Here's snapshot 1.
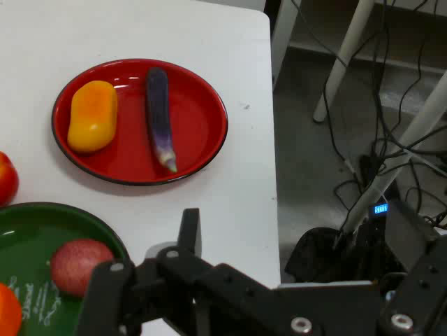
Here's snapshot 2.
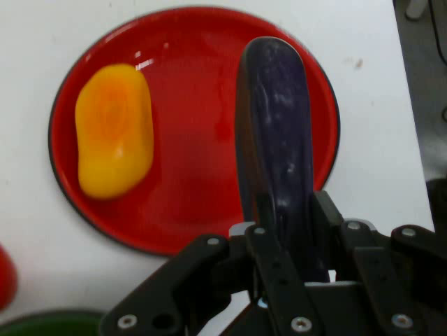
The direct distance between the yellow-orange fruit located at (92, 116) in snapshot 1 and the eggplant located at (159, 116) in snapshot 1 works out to 3.5 in.
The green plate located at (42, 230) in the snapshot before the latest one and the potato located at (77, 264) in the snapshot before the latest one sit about 3.6 in from each other.
